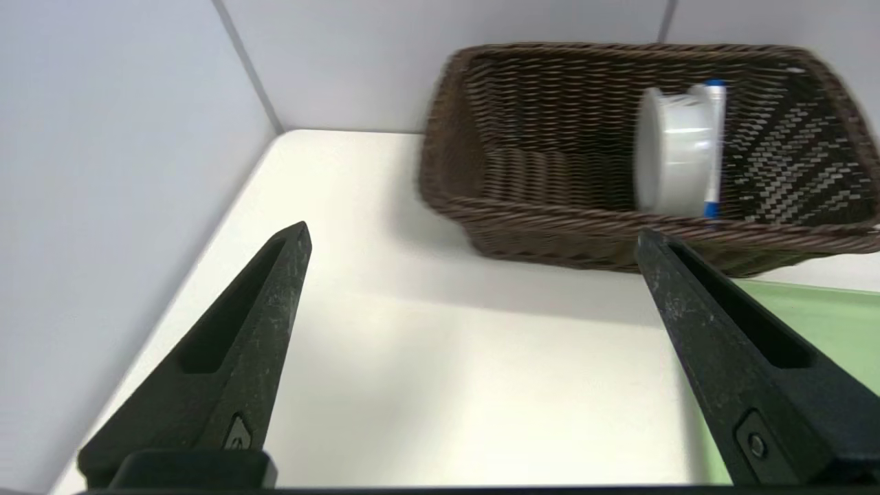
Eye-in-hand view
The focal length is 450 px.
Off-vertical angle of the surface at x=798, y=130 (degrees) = 13°
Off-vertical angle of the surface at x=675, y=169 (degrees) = 36°
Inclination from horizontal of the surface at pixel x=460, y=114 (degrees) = 77°
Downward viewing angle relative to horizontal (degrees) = 51°
